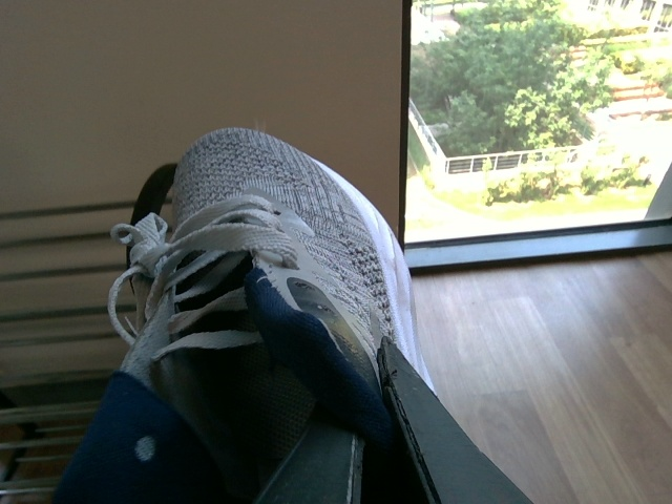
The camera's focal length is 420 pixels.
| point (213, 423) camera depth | 107 millimetres |
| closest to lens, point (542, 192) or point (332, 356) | point (332, 356) |
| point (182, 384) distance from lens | 106 millimetres |
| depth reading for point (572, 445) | 714 millimetres |
